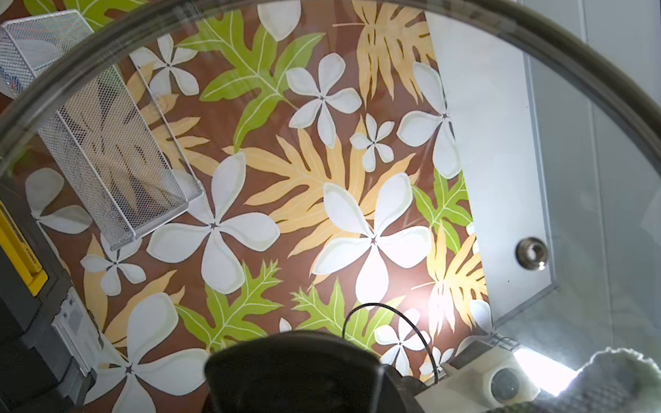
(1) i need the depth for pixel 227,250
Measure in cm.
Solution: around 66.7 centimeters
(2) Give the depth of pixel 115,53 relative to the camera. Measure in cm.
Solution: around 14.2 centimeters
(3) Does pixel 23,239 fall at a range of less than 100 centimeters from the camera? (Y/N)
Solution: Y
